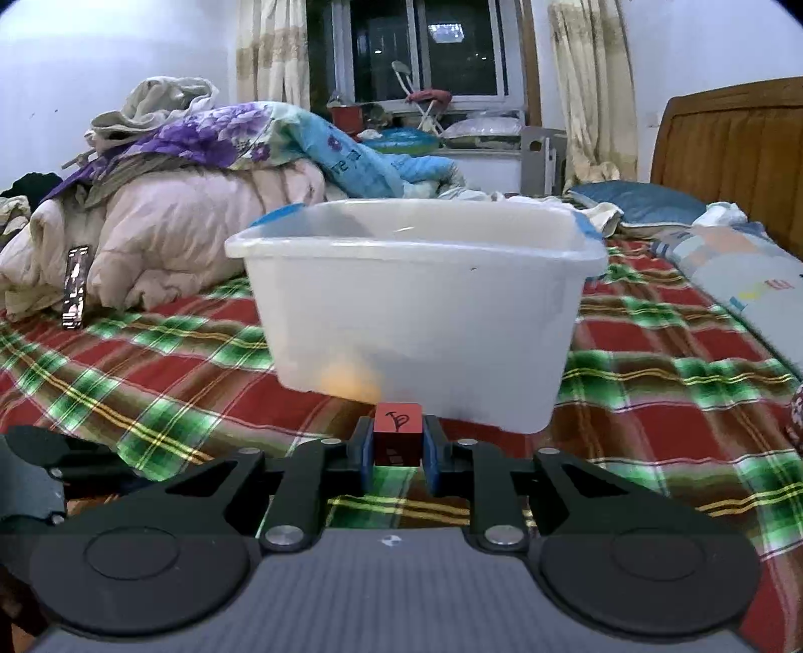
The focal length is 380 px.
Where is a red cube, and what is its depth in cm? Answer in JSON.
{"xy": [397, 434], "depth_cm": 12.4}
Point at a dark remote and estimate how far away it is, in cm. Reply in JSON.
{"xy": [75, 286], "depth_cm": 48.3}
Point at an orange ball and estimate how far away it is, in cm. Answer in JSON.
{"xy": [349, 379], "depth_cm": 27.7}
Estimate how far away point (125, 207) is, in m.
0.481
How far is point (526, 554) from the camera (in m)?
0.051
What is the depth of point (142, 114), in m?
0.503
